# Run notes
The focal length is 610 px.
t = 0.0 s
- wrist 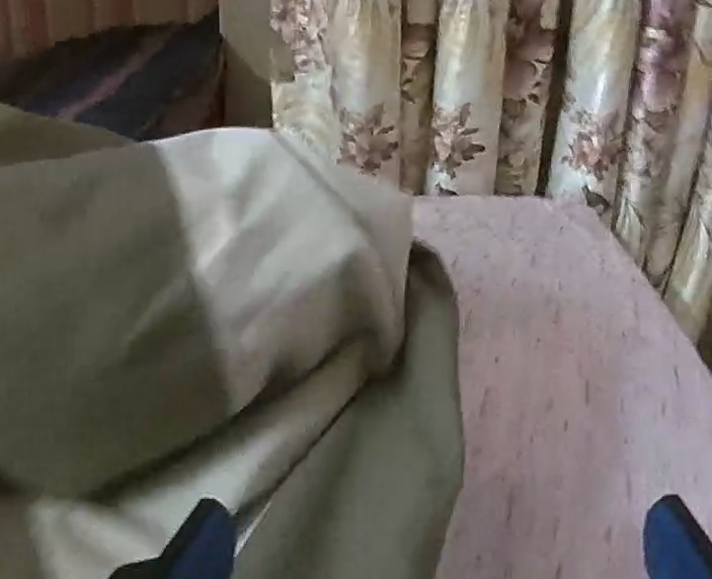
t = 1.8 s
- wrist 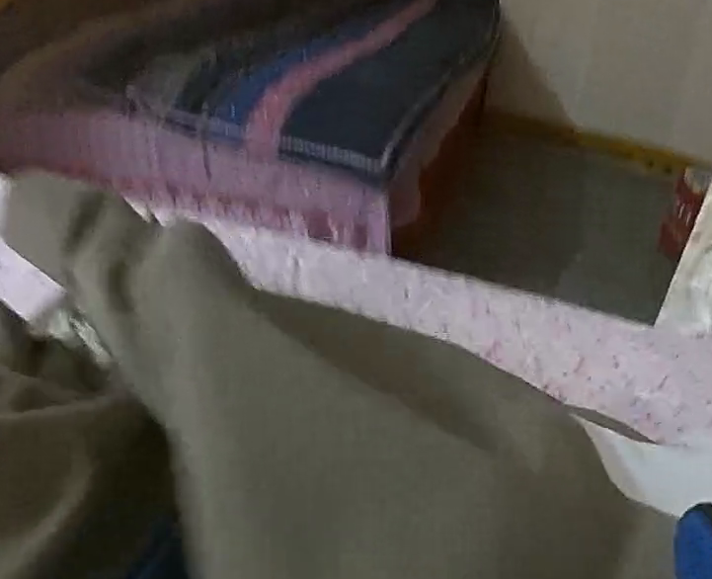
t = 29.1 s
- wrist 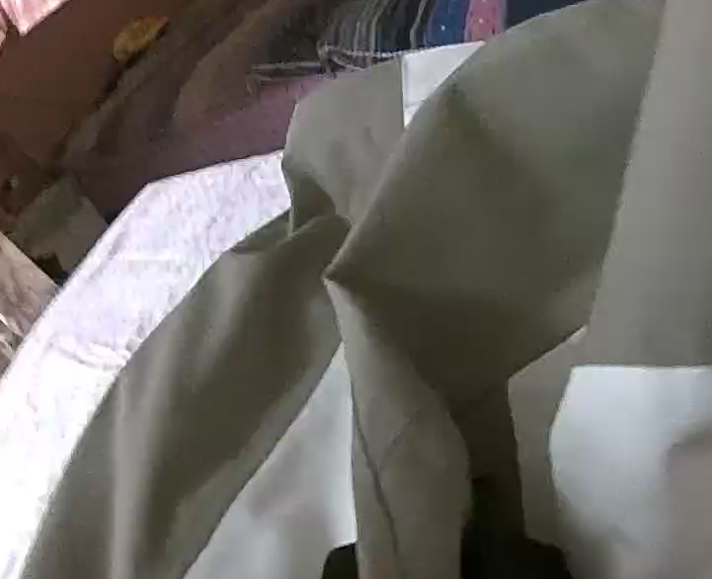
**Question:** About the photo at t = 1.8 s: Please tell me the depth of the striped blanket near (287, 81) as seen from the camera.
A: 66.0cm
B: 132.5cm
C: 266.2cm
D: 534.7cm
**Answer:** B

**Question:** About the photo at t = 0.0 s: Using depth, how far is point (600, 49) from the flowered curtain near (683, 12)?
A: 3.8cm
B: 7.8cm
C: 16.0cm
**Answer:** B

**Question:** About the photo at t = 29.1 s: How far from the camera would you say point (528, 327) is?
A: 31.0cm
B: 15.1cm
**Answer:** B

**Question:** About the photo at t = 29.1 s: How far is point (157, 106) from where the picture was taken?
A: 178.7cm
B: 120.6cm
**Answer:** A

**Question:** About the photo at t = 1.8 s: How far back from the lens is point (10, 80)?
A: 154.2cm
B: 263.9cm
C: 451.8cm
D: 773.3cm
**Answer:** A

